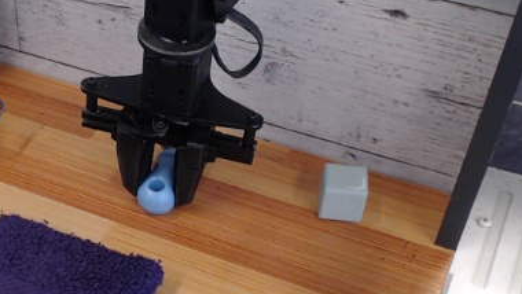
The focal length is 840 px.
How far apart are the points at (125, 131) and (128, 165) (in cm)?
2.5
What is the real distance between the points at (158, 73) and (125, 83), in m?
0.039
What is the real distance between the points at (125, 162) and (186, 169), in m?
0.036
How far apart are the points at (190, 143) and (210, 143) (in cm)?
1.1
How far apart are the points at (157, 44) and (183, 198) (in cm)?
10.5
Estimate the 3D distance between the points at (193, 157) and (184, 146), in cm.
0.8
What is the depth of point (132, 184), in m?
0.491
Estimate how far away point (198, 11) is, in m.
0.400
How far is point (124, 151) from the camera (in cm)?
47.3
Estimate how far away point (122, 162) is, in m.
0.480
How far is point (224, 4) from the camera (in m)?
0.406
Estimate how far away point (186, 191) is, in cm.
48.2
